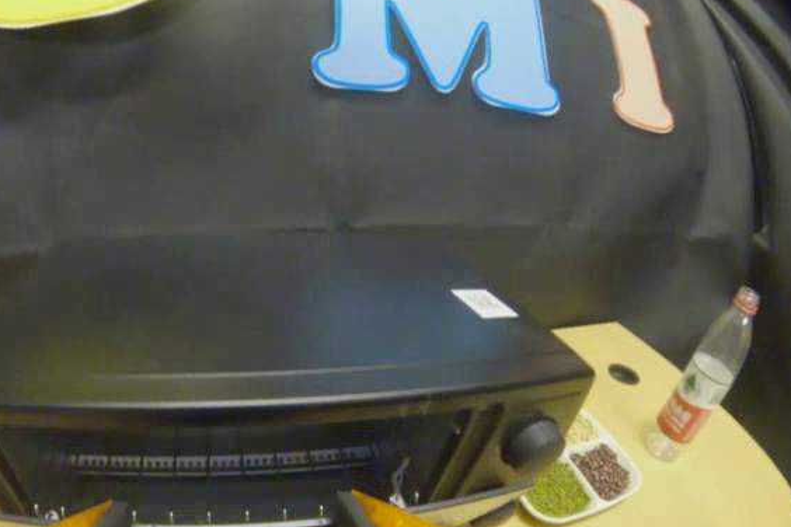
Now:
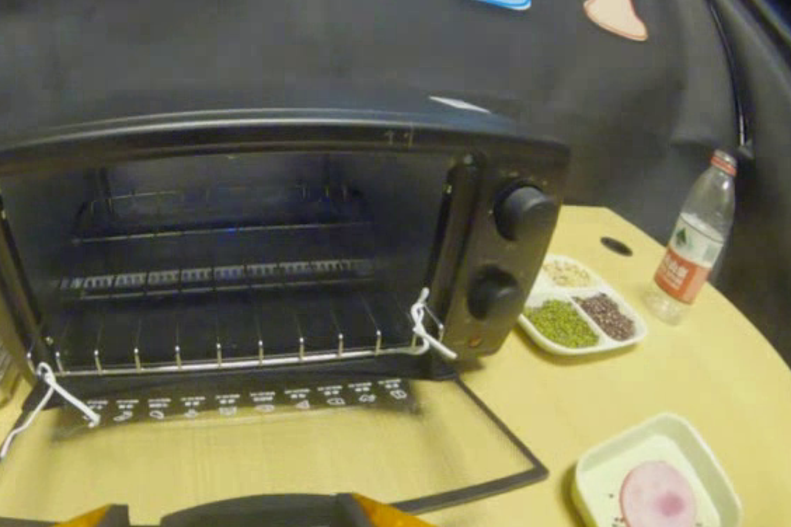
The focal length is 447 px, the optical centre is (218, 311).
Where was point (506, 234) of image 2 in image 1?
[512, 463]
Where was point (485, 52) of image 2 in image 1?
[509, 172]
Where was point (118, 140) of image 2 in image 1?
[106, 411]
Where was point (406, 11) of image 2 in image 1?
[429, 127]
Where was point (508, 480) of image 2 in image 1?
out of view
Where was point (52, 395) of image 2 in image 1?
out of view
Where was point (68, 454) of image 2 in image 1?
out of view
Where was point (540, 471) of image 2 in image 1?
out of view
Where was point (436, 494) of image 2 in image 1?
out of view
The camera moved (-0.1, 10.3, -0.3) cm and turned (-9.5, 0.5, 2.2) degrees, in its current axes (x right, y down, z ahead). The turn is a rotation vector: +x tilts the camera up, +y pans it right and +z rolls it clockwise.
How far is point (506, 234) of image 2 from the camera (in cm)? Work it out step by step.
In image 1: (512, 463)
Lens distortion: too large to triangulate
Depth by eye ≈ 21.2 cm
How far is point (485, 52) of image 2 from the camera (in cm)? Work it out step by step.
In image 1: (509, 172)
Lens distortion: too large to triangulate
Depth by eye ≈ 41.3 cm
